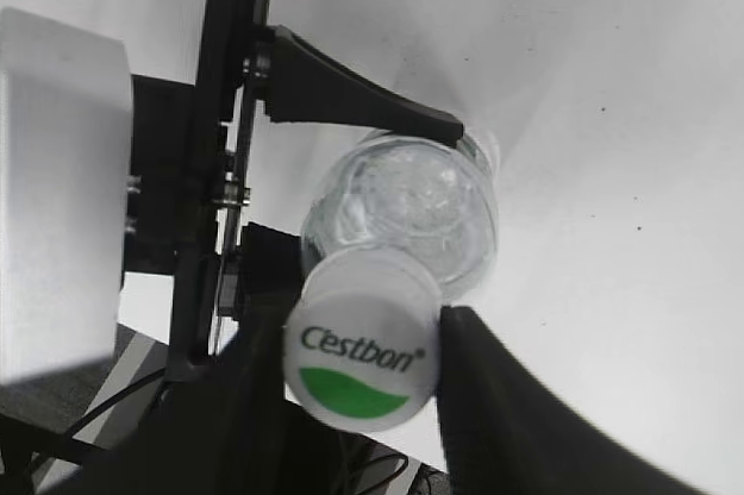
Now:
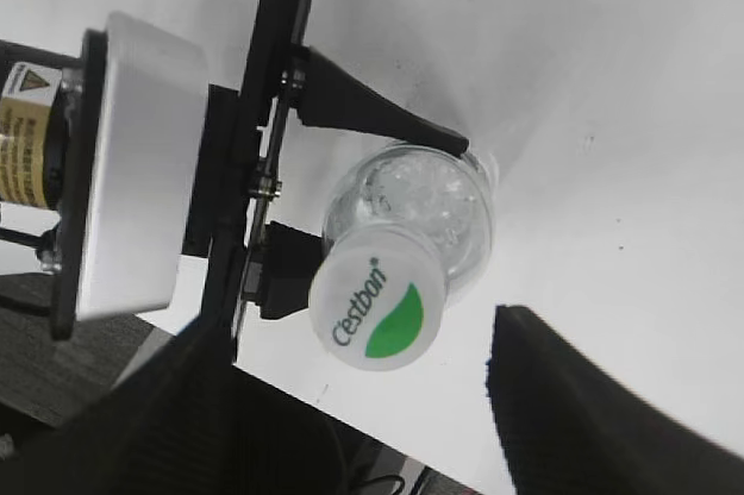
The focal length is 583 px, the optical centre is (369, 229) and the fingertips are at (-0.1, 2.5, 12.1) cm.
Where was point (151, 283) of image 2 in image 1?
[87, 337]
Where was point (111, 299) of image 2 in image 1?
[39, 358]
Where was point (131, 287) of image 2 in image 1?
[63, 342]
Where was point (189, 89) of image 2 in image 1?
[106, 102]
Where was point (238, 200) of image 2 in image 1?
[201, 211]
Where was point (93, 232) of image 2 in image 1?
[5, 288]
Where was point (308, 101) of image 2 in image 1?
[276, 93]
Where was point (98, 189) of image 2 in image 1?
[3, 237]
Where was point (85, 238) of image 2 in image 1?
out of view
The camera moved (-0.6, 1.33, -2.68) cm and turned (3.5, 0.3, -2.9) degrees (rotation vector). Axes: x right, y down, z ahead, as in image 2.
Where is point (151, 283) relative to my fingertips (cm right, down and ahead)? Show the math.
Same point in image 1: (87, 337)
Lens distortion: small
Corrected for the turn = (87, 337) rotated by (-3.5, -0.3, 2.9) degrees = (74, 360)
Shift in x = 74 - 151 = -77 px
Pixels from centre = 74 - 369 = -295 px
Depth = (focal length * move right - pixels from centre * move ahead) / shift = (583 * (-0.6) - (-295) * (-2.68)) / (-77) = (-349.8 - 790.6) / (-77) = -1140.4 / (-77) = 14.8 cm
Right of the camera = (x - centre x) * depth / focal length = (151 - 369) * 14.8 / 583 = -5.5 cm
Down from the camera = (y - centre y) * depth / focal length = (283 - 229) * 14.8 / 583 = 1.4 cm
Offset = (right, down, depth) - fingertips = (-5.5, 1.4, 14.8) - (-0.1, 2.5, 12.1) = (-5.4, -1.1, 2.7) cm
Between the fingers? no
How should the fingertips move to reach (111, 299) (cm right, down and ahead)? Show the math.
Same point in image 1: (39, 358)
Lens distortion: small
Corrected for the turn = (39, 358) rotated by (-3.5, -0.3, 2.9) degrees = (23, 379)
Shift in x = 23 - 111 = -88 px
Pixels from centre = 23 - 369 = -346 px
Depth = (focal length * move right - pixels from centre * move ahead) / shift = (583 * (-0.6) - (-346) * (-2.68)) / (-88) = (-349.8 - 927.28) / (-88) = -1277.08 / (-88) = 14.5 cm
Right of the camera = (x - centre x) * depth / focal length = (111 - 369) * 14.5 / 583 = -6.4 cm
Down from the camera = (y - centre y) * depth / focal length = (299 - 229) * 14.5 / 583 = 1.7 cm
Offset = (right, down, depth) - fingertips = (-6.4, 1.7, 14.5) - (-0.1, 2.5, 12.1) = (-6.3, -0.8, 2.4) cm
Between the fingers? no
